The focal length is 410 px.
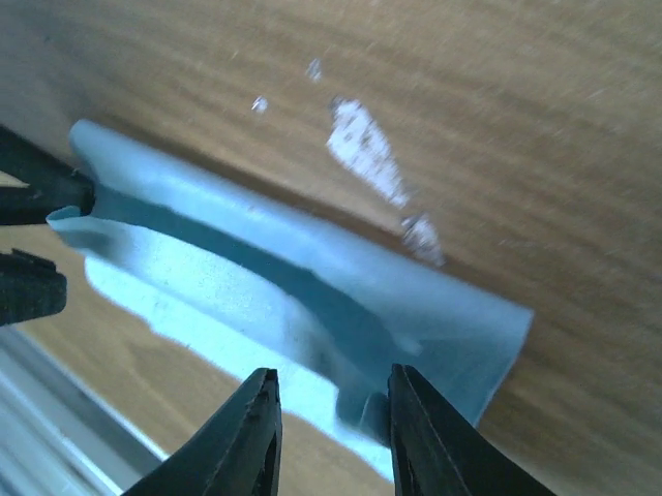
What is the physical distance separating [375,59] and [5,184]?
0.532 feet

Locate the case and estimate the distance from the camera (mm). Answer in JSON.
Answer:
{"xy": [260, 279], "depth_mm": 108}

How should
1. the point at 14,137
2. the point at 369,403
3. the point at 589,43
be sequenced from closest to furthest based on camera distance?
the point at 589,43 < the point at 369,403 < the point at 14,137

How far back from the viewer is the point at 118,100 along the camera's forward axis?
0.425ft

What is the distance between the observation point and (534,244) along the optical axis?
8.7 cm

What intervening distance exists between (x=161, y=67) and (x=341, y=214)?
0.07m

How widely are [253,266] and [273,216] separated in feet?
0.05

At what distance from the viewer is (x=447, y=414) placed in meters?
0.07

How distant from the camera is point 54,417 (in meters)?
0.18

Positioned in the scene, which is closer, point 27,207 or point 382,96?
point 382,96

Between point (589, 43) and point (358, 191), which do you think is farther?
point (358, 191)

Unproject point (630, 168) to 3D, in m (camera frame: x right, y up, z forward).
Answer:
(0.057, 0.016, 0.077)

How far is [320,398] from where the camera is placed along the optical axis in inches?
4.53

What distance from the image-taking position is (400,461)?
8.5 centimetres

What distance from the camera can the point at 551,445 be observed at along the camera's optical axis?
93 mm

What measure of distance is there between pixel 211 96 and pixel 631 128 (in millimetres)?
101

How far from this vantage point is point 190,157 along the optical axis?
121 millimetres

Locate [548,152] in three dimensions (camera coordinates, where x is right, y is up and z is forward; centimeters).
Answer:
(4.4, 2.0, 8.2)
